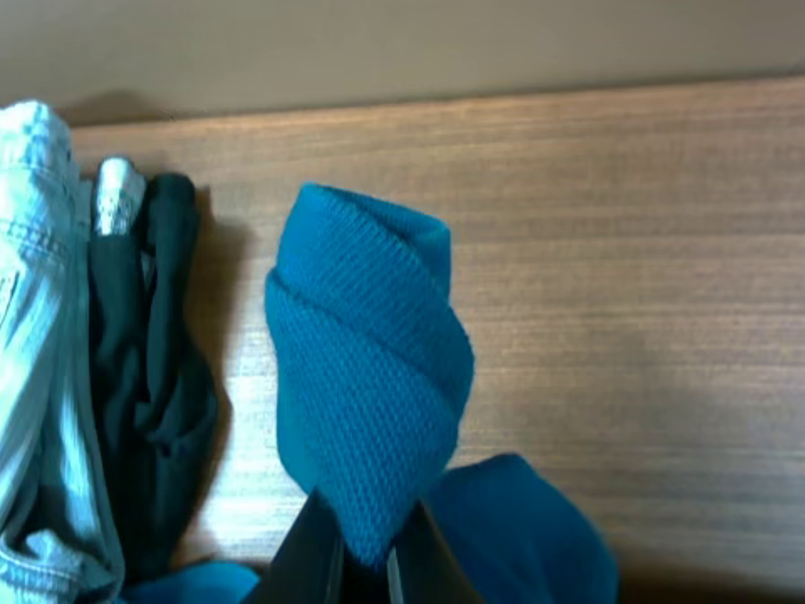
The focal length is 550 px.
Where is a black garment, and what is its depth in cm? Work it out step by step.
Pixel: (153, 386)
Endpoints: (136, 218), (170, 554)
Span in the image = sqrt((170 - 136)**2 + (554 - 218)**2) = 338 px
Actual span ~ 18.7 cm
Distance = focal length * actual span / span in the image = 550 * 18.7 / 338 = 30.4 cm
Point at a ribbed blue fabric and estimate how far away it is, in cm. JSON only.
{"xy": [376, 359], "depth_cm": 8.6}
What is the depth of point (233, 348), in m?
0.323
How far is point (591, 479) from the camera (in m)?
0.268
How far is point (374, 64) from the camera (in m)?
0.313
